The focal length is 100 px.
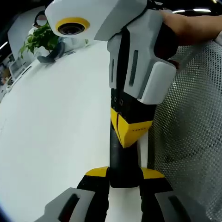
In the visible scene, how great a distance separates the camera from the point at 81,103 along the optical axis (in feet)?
0.659

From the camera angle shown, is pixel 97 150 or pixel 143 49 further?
pixel 97 150

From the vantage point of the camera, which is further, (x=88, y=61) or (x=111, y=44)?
(x=88, y=61)

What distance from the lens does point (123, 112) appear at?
0.269ft

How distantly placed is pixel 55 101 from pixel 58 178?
0.174m

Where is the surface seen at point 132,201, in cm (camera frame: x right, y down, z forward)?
(2.3, 12.1, 8.7)

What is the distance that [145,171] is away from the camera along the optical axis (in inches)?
3.30

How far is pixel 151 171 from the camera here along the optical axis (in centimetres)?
8.2

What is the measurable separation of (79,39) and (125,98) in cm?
56.0

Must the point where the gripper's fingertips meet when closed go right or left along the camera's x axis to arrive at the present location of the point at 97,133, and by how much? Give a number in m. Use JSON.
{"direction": "left", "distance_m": 0.038}

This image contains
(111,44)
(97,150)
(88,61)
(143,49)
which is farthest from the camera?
(88,61)

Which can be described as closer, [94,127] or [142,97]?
[142,97]

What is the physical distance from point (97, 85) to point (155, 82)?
19.3cm

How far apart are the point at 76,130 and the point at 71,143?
2.6 cm

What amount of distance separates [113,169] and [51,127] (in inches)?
6.04

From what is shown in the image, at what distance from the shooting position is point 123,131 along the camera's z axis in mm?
88

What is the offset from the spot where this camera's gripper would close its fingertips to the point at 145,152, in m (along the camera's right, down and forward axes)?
(0.034, 0.001, 0.006)

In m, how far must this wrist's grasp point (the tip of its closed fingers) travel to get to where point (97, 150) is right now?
0.042

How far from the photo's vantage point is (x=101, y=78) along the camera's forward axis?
9.59 inches

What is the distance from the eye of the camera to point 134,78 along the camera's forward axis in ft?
0.210

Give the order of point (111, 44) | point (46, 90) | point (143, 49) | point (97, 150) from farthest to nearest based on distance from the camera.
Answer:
point (46, 90) > point (97, 150) > point (111, 44) > point (143, 49)

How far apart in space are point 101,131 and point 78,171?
7.6 centimetres

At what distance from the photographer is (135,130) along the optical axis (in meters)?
0.083

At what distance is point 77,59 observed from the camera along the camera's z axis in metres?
0.358

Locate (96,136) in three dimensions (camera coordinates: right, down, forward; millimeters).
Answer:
(-24, 40, 154)

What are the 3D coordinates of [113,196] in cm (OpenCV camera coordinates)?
(-0.1, 11.5, 9.6)

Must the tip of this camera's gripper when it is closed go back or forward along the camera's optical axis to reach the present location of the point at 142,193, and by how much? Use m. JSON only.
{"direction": "back", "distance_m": 0.064}
